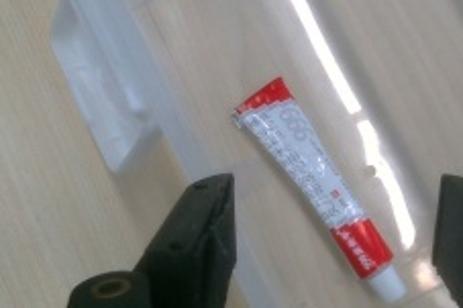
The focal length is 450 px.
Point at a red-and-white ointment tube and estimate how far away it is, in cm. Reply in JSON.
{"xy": [270, 115], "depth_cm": 23.2}
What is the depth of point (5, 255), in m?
0.234
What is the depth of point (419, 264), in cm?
24.3
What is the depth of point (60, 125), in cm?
24.1
